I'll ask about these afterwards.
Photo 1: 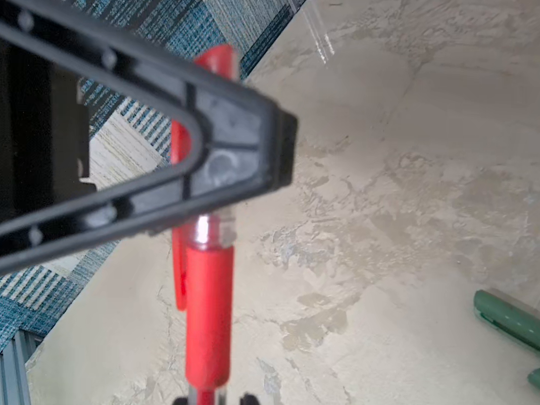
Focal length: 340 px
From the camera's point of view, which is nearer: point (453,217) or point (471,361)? Point (471,361).
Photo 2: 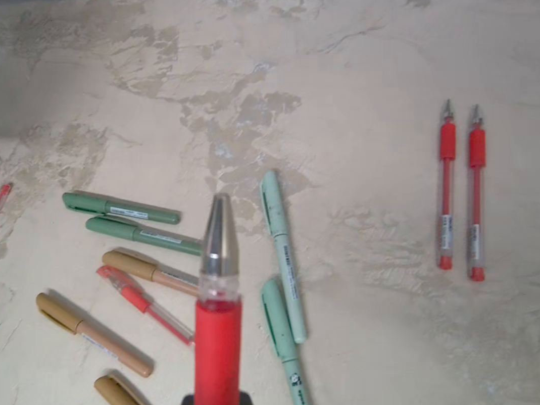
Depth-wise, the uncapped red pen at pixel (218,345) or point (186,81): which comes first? The uncapped red pen at pixel (218,345).
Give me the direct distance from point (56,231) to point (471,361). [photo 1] 10.0 inches.
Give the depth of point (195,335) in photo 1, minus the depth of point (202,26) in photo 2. -13.2 inches.
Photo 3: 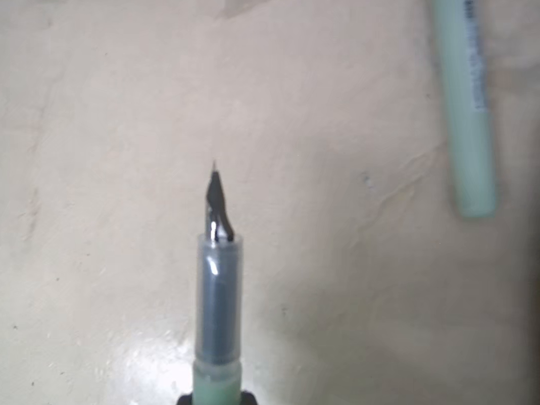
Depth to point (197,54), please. 5.8 inches.
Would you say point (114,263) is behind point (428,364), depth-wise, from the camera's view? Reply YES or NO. YES.
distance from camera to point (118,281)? 5.7 inches.
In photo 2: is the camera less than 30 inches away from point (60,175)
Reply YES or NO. YES.
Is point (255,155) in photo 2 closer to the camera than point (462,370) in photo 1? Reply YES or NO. NO.
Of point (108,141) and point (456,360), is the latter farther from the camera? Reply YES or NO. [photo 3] NO.
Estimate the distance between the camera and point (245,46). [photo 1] 24.3 inches.
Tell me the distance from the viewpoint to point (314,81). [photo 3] 5.4 inches.
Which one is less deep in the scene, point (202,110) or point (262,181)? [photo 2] Point (262,181).
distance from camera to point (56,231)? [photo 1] 2.4 inches.
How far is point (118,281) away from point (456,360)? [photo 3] 5.2 inches.
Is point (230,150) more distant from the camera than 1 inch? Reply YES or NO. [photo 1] YES.
